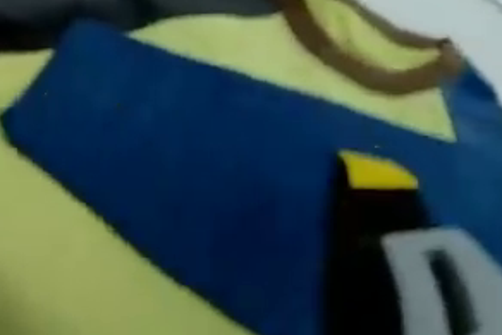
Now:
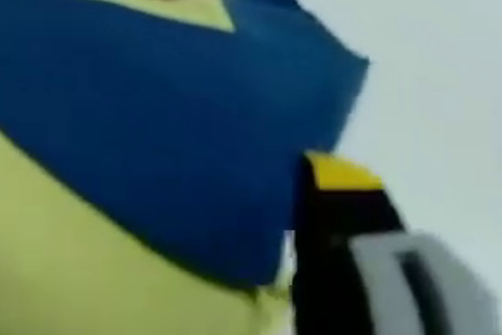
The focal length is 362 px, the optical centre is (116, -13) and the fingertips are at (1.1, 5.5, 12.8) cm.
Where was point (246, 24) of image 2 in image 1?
[462, 130]
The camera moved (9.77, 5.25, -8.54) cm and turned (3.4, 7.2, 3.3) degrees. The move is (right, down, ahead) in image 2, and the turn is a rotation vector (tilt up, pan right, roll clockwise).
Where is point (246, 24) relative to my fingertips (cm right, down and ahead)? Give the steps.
Same point in image 1: (462, 130)
Lens distortion: too large to triangulate
Depth ≈ 22.4 cm
Right of the camera ≈ 8.5 cm
Down from the camera ≈ 2.5 cm
From the fingertips = (right, down, depth) - fingertips = (8.5, 2.5, 22.4) - (1.1, 5.5, 12.8) = (7.4, -3.0, 9.6) cm
Is that point where the fingertips would close? no
